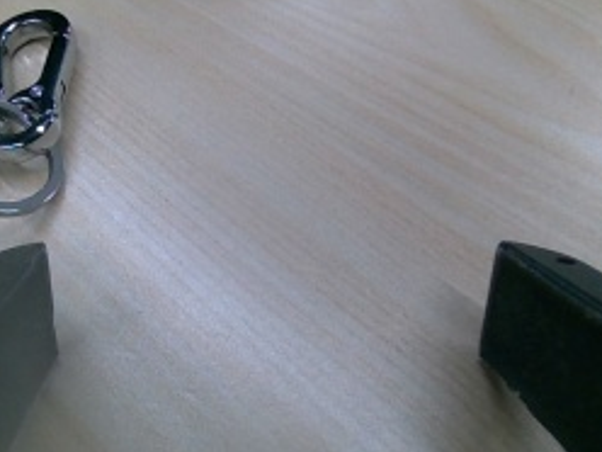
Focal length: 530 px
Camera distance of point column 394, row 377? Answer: Around 103 millimetres
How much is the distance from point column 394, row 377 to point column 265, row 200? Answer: Around 46 millimetres
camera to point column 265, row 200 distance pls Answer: Around 119 millimetres
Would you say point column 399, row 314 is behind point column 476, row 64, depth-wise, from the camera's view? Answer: No
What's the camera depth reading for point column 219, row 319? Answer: Around 104 millimetres
